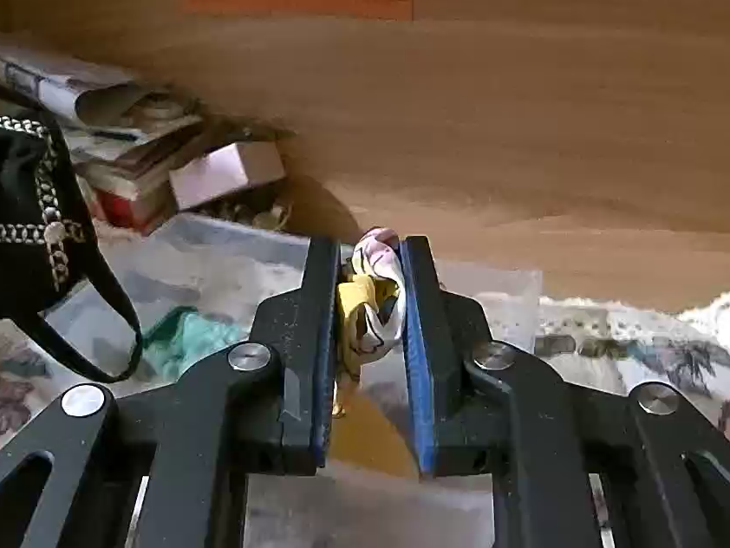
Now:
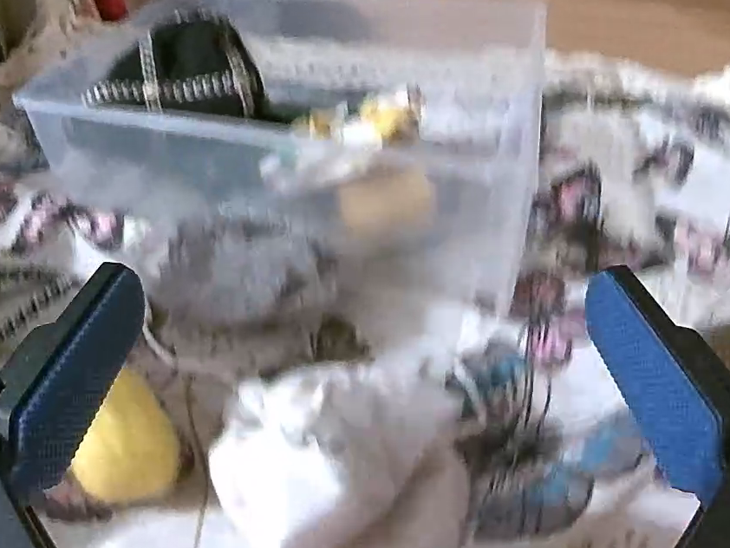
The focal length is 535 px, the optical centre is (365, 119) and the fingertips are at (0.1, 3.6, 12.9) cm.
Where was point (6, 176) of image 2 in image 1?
[16, 376]
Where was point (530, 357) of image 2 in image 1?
out of view
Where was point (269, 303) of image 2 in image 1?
out of view
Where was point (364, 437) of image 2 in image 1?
out of view
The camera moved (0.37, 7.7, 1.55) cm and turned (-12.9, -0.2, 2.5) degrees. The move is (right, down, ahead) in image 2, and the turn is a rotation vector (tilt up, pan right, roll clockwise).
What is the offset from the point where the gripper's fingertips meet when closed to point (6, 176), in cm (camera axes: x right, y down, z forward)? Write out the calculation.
Match in image 1: (16, 376)
Lens distortion: too large to triangulate
Estimated depth ≈ 25.6 cm
Right of the camera ≈ -20.6 cm
Down from the camera ≈ 3.2 cm
From the fingertips = (right, down, depth) - fingertips = (-20.6, 3.2, 25.6) - (0.1, 3.6, 12.9) = (-20.7, -0.4, 12.7) cm
Between the fingers? no
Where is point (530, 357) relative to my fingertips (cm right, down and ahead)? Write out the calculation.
Match in image 1: out of view, so can't triangulate
Estimated depth ≈ 16.9 cm
Right of the camera ≈ 5.8 cm
Down from the camera ≈ 8.4 cm
From the fingertips = (right, down, depth) - fingertips = (5.8, 8.4, 16.9) - (0.1, 3.6, 12.9) = (5.7, 4.8, 4.0) cm
Between the fingers? no
